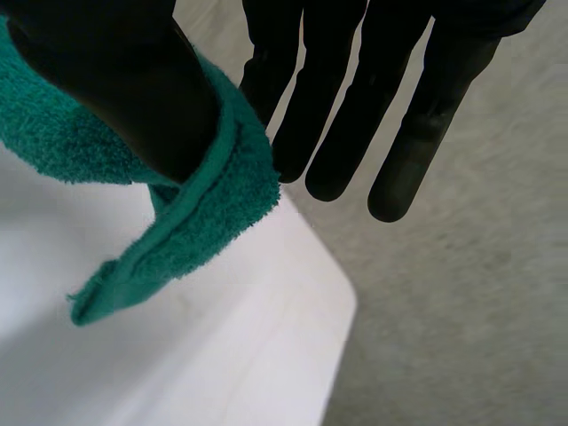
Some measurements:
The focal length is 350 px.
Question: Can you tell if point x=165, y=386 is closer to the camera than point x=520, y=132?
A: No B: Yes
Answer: B

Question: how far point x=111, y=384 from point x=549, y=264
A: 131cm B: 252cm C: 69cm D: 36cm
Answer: C

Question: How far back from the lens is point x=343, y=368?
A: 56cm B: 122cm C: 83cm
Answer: C

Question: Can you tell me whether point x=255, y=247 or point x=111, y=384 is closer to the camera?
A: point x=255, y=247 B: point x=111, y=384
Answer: B

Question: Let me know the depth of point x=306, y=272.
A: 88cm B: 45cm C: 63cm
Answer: C

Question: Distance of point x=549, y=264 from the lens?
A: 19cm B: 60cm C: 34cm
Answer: B

